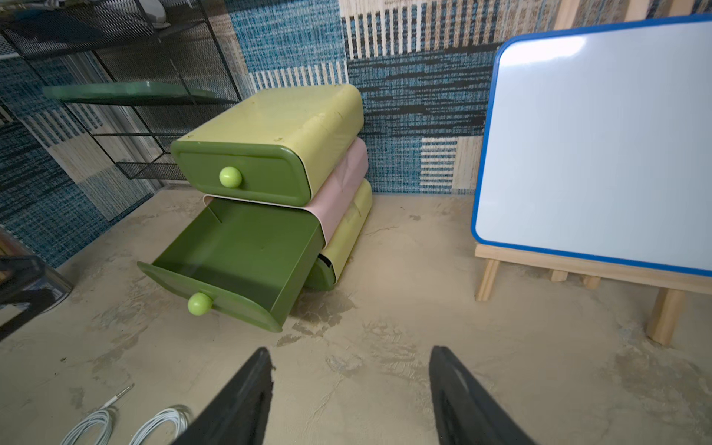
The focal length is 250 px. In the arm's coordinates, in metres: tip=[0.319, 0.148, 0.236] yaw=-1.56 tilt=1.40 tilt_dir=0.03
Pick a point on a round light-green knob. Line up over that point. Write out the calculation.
Round light-green knob: at (198, 302)
Where the gripper would land: below the picture
Error right in the picture ~ -0.188 m
Error up in the picture ~ 0.125 m
Picture right, in the arm's axes = (cos(yaw), sin(yaw)) = (cos(-1.56), sin(-1.56)) = (0.011, -1.000)
Picture up, in the arm's axes = (-sin(yaw), cos(yaw)) = (1.000, 0.011)
Move = error right * picture right + error up * picture up = -0.188 * (0.011, -1.000) + 0.125 * (1.000, 0.011) = (0.123, 0.189) m
Goal = tip + move = (0.319, 0.148) + (0.123, 0.189) = (0.442, 0.337) m
Length of the move = sqrt(0.123**2 + 0.189**2) = 0.225 m
Lined up before moving (within 0.02 m)? 0.225 >= 0.02, so no
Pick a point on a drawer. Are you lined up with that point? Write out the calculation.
Drawer: at (238, 261)
Where the gripper would land: below the picture
Error right in the picture ~ -0.189 m
Error up in the picture ~ 0.213 m
Picture right, in the arm's axes = (cos(yaw), sin(yaw)) = (cos(-1.56), sin(-1.56)) = (0.011, -1.000)
Picture up, in the arm's axes = (-sin(yaw), cos(yaw)) = (1.000, 0.011)
Move = error right * picture right + error up * picture up = -0.189 * (0.011, -1.000) + 0.213 * (1.000, 0.011) = (0.211, 0.191) m
Goal = tip + move = (0.319, 0.148) + (0.211, 0.191) = (0.530, 0.339) m
Length of the move = sqrt(0.211**2 + 0.191**2) = 0.285 m
Lined up (within 0.02 m)? 0.285 >= 0.02, so no
